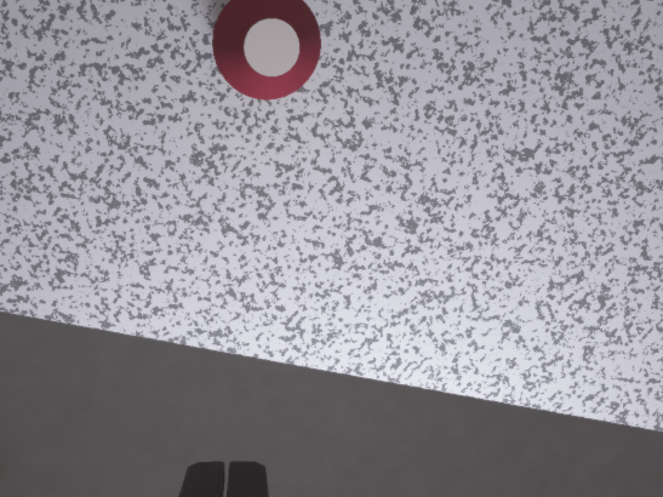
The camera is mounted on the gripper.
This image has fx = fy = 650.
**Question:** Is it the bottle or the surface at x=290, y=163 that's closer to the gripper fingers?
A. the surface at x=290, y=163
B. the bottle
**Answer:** B

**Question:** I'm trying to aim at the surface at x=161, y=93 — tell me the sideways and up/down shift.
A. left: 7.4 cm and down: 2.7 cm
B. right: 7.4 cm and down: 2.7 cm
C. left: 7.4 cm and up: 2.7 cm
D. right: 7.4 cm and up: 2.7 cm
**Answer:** C

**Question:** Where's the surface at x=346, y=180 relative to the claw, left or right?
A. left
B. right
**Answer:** B

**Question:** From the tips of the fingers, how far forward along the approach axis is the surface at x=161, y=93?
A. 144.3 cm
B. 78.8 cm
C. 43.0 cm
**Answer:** C

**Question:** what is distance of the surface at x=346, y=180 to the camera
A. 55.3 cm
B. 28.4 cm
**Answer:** A

